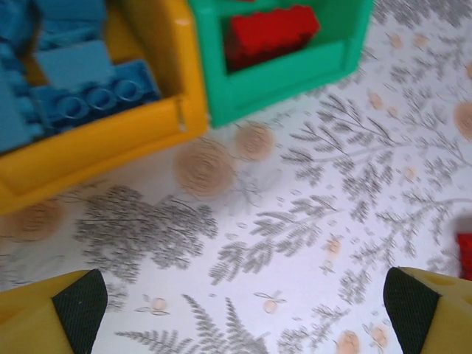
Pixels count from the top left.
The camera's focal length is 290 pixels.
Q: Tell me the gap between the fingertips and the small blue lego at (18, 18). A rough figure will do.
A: Approx. 0.19 m
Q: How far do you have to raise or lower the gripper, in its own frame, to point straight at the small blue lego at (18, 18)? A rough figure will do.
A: Up by 0.08 m
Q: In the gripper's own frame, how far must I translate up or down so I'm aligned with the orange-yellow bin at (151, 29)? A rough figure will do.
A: Up by 0.08 m
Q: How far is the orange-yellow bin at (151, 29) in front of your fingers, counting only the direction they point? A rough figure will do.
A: Approx. 0.11 m
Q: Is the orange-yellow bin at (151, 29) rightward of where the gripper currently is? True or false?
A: False
